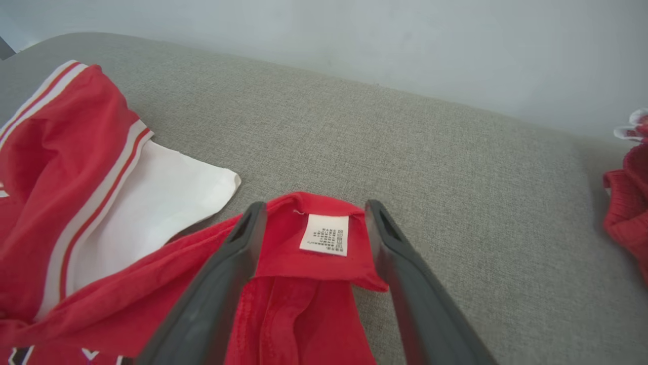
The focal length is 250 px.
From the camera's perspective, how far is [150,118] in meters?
0.202

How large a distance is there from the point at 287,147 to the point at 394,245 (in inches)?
5.16

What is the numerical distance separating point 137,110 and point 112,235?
4.60 inches

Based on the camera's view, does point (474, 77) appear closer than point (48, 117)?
No

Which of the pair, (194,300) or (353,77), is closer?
(194,300)

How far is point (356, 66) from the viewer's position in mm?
398

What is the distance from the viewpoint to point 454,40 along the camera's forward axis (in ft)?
1.048

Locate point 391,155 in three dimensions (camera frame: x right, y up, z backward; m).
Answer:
(0.054, 0.020, -0.195)

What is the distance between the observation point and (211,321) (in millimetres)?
59

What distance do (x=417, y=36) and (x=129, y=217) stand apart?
1.242 ft

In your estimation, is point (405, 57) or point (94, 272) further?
point (405, 57)

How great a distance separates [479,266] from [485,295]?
0.055ft

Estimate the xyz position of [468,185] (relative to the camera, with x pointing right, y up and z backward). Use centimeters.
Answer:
(10.8, -0.3, -18.3)

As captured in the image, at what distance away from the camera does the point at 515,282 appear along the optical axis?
0.472 feet

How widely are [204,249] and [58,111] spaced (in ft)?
0.483

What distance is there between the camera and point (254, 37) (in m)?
0.419

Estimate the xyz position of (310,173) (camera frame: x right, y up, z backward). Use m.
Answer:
(-0.009, 0.006, -0.179)

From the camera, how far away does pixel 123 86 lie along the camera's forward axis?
22.6 centimetres

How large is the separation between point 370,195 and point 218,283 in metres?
0.123

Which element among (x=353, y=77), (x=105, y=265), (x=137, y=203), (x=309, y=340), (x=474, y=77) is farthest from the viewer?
(x=353, y=77)

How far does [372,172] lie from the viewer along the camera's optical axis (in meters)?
0.184

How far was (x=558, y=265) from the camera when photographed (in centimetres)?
15.1

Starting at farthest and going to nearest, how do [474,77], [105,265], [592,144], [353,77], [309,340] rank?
[353,77] > [474,77] > [592,144] > [105,265] > [309,340]
